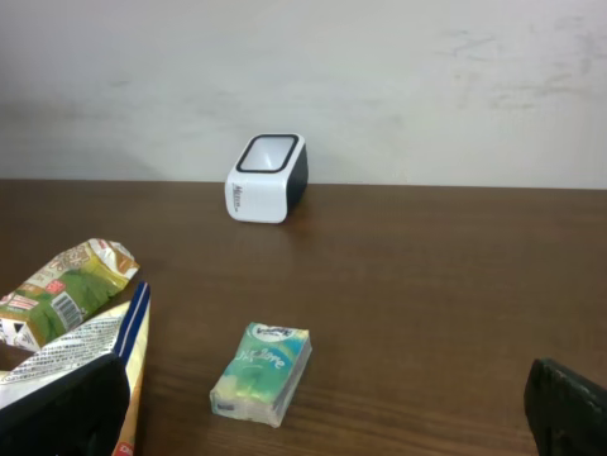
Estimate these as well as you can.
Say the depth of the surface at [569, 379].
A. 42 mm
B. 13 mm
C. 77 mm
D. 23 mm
C
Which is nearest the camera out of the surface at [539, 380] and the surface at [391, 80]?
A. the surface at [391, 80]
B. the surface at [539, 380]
B
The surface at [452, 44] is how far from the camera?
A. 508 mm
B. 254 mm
A
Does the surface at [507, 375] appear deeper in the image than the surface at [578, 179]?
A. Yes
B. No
B
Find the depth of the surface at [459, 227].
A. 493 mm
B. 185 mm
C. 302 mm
A
